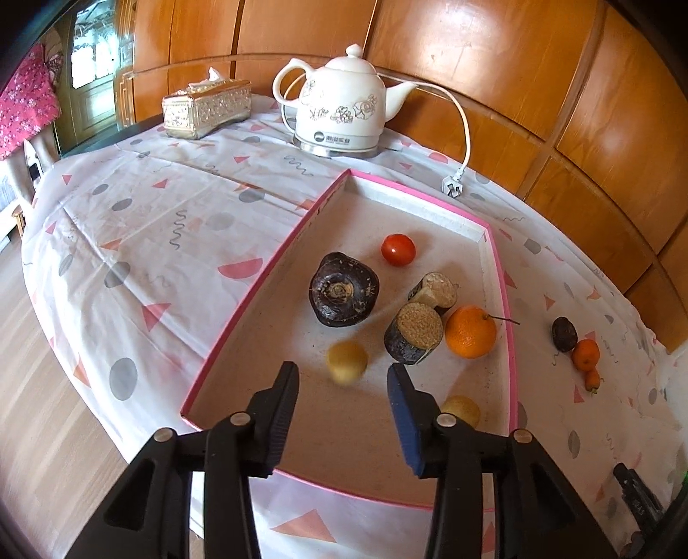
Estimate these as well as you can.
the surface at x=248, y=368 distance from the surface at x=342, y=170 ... 0.298 meters
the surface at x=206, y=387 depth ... 0.123 meters
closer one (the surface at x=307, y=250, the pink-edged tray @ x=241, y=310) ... the pink-edged tray @ x=241, y=310
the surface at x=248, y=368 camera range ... 0.153 meters
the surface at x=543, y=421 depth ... 0.165 meters
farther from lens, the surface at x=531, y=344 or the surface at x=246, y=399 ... the surface at x=531, y=344
